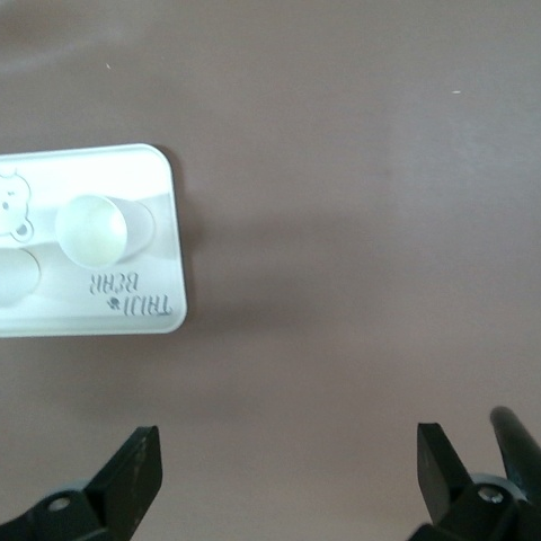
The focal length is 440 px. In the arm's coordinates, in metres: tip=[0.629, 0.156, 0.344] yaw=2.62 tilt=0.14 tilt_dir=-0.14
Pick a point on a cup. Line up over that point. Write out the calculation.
Cup: pixel (103, 230)
Going straight down, the gripper lands at: (344, 274)
Offset right in the picture ≈ -0.237 m
Offset up in the picture ≈ 0.057 m
Picture right, in the arm's axes = (cos(yaw), sin(yaw)) = (cos(2.62), sin(2.62)) = (-0.867, 0.498)
Picture up, in the arm's axes = (-sin(yaw), cos(yaw)) = (-0.498, -0.867)
Move = offset right × picture right + offset up × picture up = -0.237 × (-0.867, 0.498) + 0.057 × (-0.498, -0.867) = (0.177, -0.167) m
New position = tip + move = (0.629, 0.156) + (0.177, -0.167) = (0.806, -0.011) m
Distance to move = √(0.177² + (-0.167)²) = 0.243 m
Lined up to begin with (within 0.02 m)? 0.243 ≥ 0.02, so no
